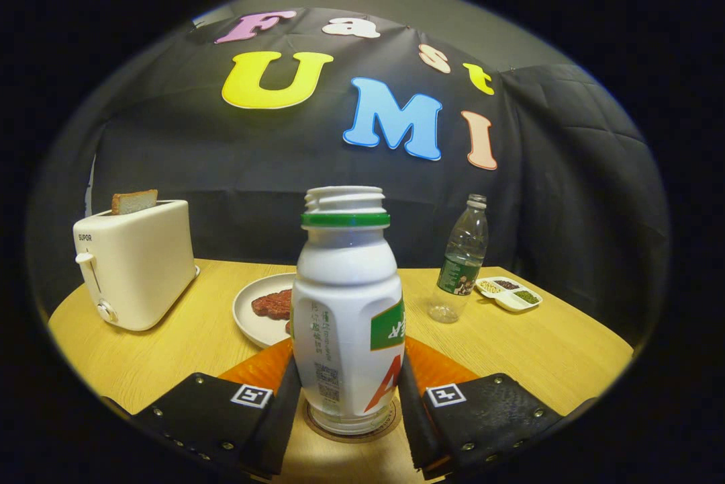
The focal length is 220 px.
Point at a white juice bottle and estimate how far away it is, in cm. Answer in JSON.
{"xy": [347, 302], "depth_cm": 8.0}
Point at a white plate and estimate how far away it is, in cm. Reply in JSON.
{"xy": [250, 313], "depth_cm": 26.0}
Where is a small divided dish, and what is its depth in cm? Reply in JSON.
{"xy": [509, 292], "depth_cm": 40.5}
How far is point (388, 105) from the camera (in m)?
0.535
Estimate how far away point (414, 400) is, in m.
0.068
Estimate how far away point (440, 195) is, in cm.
67.9
